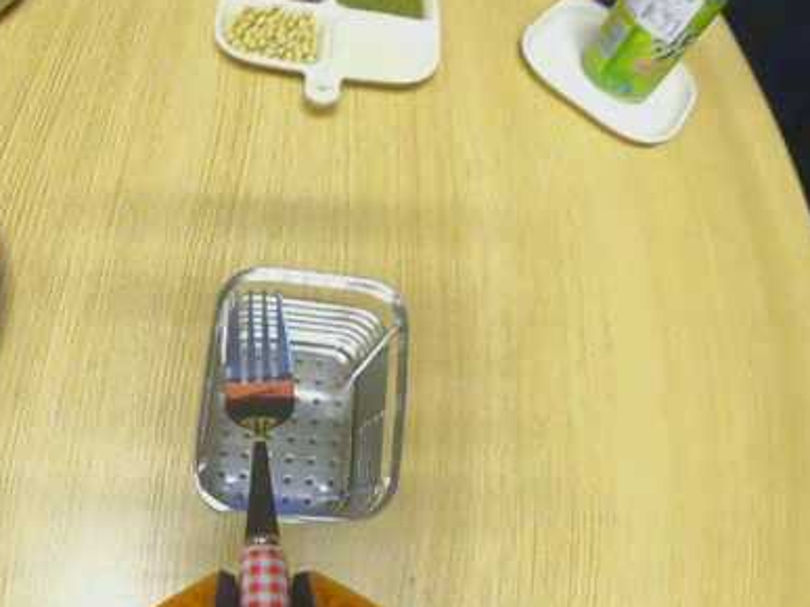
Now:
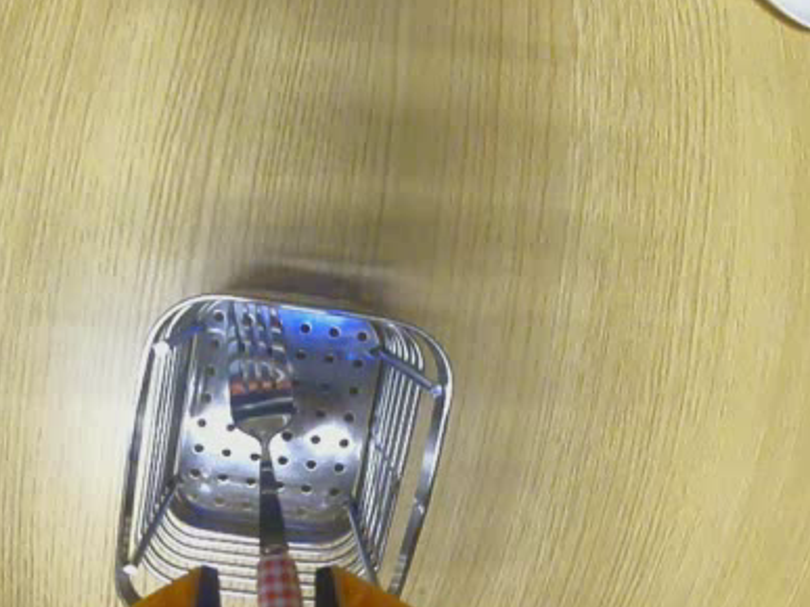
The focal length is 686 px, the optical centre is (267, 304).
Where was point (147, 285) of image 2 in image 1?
[178, 350]
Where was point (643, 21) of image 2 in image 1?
[520, 157]
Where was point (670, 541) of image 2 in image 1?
[612, 531]
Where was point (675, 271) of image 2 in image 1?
[565, 322]
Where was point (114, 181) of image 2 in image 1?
[154, 271]
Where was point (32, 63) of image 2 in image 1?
[92, 191]
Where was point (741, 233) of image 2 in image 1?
[614, 293]
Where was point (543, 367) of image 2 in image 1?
[476, 394]
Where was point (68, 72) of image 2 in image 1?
[119, 197]
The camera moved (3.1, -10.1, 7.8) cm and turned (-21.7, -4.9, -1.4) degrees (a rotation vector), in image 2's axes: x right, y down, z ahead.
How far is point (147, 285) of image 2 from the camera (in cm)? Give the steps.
In image 1: (178, 350)
Lens distortion: small
Corrected for the turn = (178, 350) rotated by (21.7, 4.9, 1.4) degrees = (237, 82)
Shift in y = 82 - 285 = -203 px
Pixels from centre = 82 - 304 = -222 px
Depth = (focal length * move down - pixels from centre * move ahead) / shift = (686 * (-10.1) - (-222) * 7.8) / (-203) = (-6928.6 - (-1731.6)) / (-203) = -5197 / (-203) = 25.6 cm
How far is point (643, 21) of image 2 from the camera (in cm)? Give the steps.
In image 1: (520, 157)
Lens distortion: too large to triangulate
Depth ~ 25.1 cm
